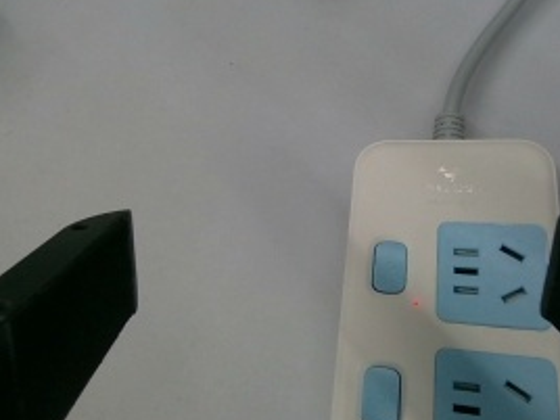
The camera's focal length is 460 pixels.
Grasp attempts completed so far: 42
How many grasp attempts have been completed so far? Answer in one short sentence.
So far, 42 grasp attempts have been completed.
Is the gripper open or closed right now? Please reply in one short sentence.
The gripper is open.
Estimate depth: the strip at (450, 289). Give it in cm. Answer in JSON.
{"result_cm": 14.5}
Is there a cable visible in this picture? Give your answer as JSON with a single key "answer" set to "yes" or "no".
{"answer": "yes"}
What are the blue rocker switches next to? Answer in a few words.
The blue socket panels
